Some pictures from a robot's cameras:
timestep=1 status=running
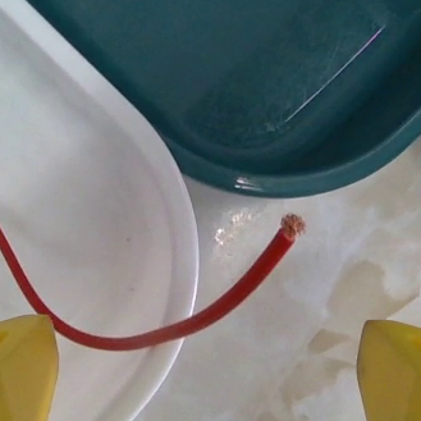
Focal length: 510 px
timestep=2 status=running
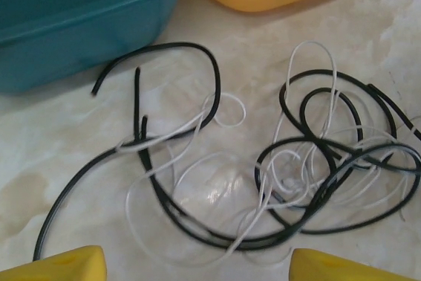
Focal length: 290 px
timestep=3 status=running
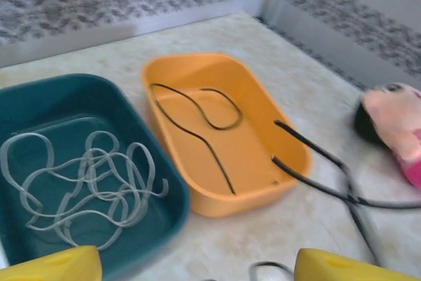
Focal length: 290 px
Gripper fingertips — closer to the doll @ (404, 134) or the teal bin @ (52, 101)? teal bin
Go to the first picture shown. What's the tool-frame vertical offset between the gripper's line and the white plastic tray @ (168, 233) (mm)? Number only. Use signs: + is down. -4
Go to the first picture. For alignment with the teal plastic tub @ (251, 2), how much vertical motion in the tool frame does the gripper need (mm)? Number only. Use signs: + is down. -41
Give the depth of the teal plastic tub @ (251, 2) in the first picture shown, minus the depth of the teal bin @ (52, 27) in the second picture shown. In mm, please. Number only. 83
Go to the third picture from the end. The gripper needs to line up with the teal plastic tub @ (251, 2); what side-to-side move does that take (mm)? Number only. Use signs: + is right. +17
